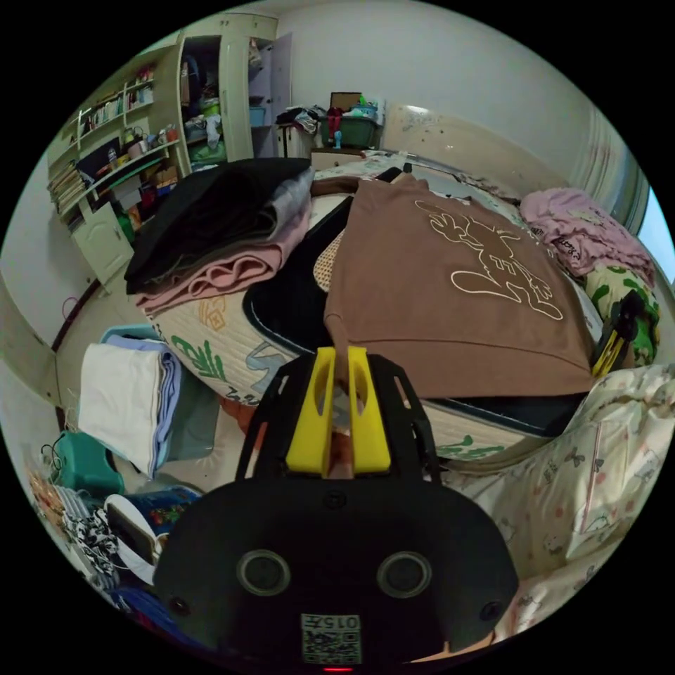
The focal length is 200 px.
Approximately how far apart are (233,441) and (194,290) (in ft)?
1.50

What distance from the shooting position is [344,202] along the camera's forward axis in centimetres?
38.4

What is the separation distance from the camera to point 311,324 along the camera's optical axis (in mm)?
195

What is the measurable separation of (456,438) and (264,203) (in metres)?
0.31

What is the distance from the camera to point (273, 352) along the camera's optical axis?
8.16 inches

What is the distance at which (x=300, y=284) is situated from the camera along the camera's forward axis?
22.0 centimetres

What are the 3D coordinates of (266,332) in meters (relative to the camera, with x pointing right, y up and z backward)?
(-0.072, 0.013, -0.188)

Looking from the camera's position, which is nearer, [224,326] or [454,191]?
[224,326]

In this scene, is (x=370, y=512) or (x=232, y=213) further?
(x=232, y=213)

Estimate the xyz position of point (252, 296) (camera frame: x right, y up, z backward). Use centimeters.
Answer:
(-9.6, 5.3, -20.2)

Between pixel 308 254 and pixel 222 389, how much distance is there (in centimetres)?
31.8

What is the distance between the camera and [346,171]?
697 millimetres

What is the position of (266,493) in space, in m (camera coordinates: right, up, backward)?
(-0.022, -0.044, -0.046)

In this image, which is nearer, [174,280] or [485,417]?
[485,417]

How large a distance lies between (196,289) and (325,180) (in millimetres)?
421

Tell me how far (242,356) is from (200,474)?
51.8 centimetres

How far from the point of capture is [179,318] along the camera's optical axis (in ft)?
0.81

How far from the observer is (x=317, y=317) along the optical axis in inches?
7.87

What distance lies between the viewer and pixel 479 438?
0.18m

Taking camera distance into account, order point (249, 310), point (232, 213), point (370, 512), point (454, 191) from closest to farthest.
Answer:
1. point (370, 512)
2. point (232, 213)
3. point (249, 310)
4. point (454, 191)

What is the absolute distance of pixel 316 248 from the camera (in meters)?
0.26

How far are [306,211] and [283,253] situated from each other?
0.14 metres

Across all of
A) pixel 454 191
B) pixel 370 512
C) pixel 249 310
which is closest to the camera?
pixel 370 512
